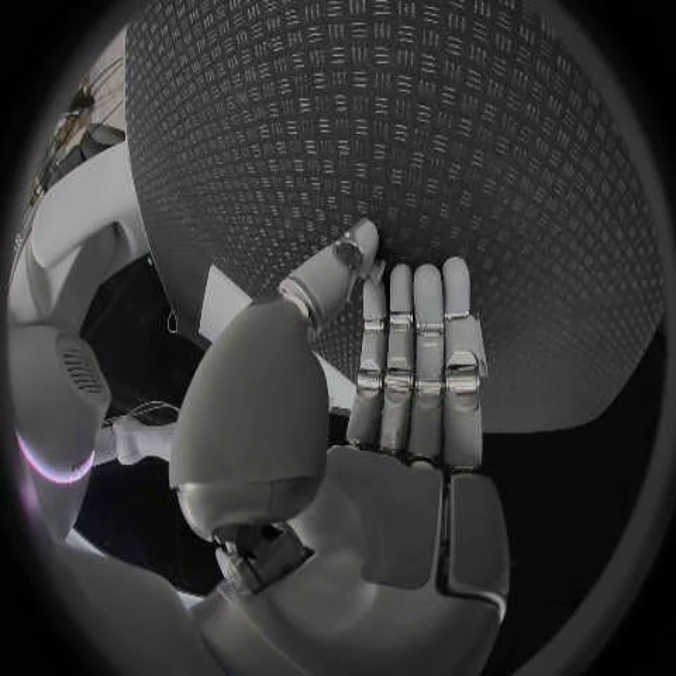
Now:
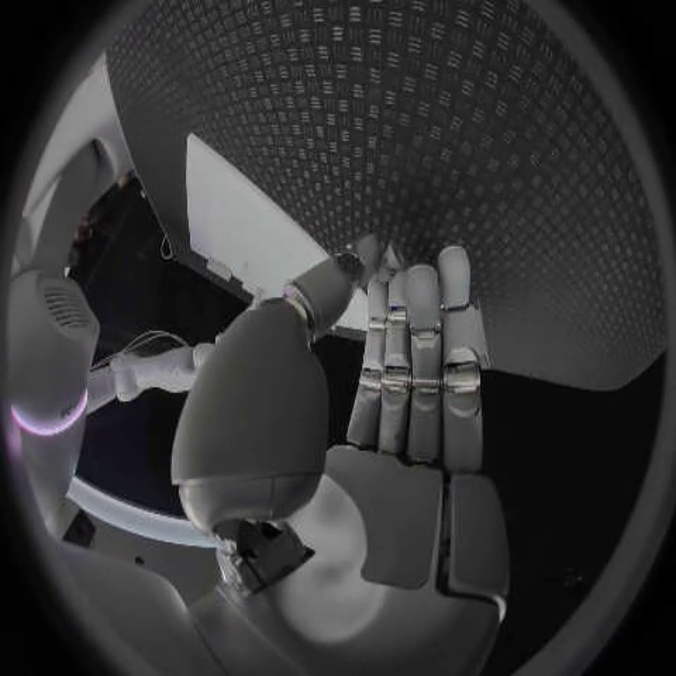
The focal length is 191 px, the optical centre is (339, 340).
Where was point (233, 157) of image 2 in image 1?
[246, 289]
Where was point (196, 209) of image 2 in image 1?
[209, 309]
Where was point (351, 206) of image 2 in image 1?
[339, 334]
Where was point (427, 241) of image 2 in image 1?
hidden
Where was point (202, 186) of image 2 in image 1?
[217, 298]
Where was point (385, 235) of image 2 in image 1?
hidden
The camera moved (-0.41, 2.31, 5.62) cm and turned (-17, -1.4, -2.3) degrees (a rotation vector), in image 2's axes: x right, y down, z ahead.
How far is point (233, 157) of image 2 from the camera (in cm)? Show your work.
Same point in image 1: (246, 289)
Lens distortion: too large to triangulate
Depth by eye ≈ 12.5 cm
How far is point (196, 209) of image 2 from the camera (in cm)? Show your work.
Same point in image 1: (209, 309)
Lens distortion: too large to triangulate
Depth by eye ≈ 21.9 cm
